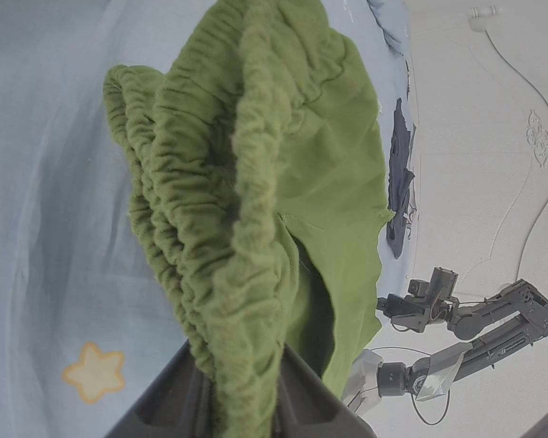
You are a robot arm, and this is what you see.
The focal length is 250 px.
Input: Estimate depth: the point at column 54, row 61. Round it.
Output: About 3 in.
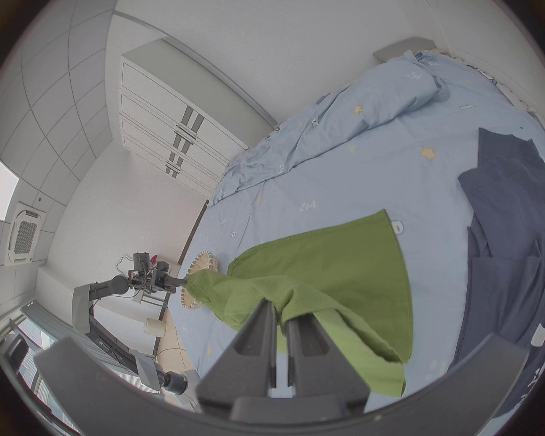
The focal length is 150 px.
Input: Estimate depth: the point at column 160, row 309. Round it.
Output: About 106 in.
